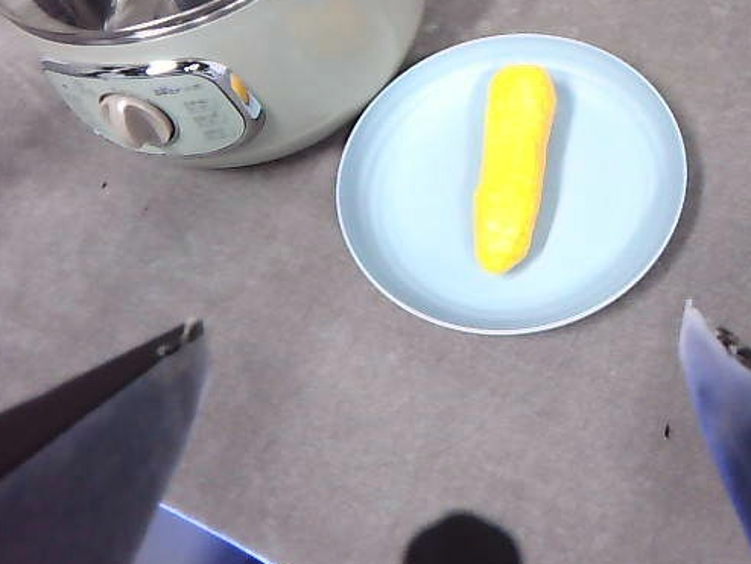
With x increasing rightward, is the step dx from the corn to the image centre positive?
no

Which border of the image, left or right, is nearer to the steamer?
left

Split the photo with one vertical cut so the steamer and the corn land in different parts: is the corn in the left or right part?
right

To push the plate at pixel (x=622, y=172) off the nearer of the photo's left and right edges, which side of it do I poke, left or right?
left

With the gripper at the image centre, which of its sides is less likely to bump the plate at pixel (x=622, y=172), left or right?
left

